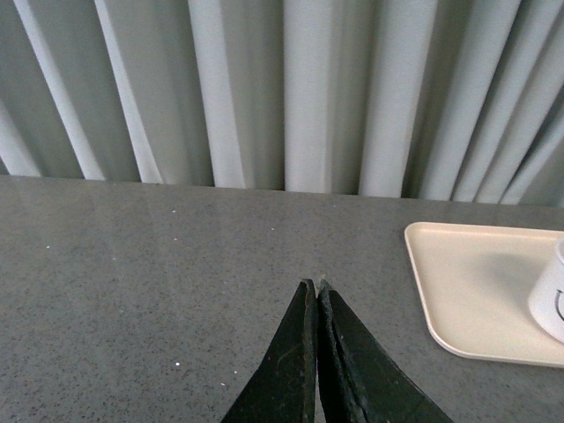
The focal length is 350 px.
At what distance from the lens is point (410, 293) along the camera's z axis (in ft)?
1.375

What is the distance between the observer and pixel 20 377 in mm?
327

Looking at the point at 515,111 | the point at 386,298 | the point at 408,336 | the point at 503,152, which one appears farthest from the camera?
the point at 503,152

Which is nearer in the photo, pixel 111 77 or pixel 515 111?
pixel 515 111

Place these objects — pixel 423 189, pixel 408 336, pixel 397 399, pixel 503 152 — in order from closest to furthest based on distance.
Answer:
pixel 397 399
pixel 408 336
pixel 503 152
pixel 423 189

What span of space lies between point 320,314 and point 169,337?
325mm

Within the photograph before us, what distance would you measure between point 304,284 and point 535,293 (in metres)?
0.402

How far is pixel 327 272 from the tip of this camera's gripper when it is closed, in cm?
35.7

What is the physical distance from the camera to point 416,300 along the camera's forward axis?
40.9 cm

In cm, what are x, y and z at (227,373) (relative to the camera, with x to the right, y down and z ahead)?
(-5.0, 14.7, 32.9)

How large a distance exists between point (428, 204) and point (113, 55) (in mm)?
543

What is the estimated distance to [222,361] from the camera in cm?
33.9

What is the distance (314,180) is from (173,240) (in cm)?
25.5

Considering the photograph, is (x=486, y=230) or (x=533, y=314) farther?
(x=486, y=230)

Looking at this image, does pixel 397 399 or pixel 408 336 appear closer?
pixel 397 399

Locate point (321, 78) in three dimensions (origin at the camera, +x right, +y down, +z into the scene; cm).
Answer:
(5.6, -19.5, 49.7)

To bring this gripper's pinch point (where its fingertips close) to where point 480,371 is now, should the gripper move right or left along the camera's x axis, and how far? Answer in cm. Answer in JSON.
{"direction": "right", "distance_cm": 18.1}

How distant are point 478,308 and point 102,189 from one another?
0.628m

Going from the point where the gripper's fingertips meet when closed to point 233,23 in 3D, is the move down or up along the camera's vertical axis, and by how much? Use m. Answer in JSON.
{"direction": "up", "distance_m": 0.281}

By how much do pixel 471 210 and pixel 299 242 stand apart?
0.305 m

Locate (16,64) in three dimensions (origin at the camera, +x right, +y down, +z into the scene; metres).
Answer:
(-0.432, -0.248, 0.569)

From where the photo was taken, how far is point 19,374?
0.329 m

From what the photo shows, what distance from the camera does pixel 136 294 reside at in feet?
1.373

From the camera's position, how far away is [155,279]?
1.442ft

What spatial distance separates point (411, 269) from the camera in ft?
1.500

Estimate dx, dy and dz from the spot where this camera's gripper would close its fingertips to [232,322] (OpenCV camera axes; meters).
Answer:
(-0.062, 0.093, 0.280)

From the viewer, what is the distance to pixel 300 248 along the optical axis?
496 millimetres
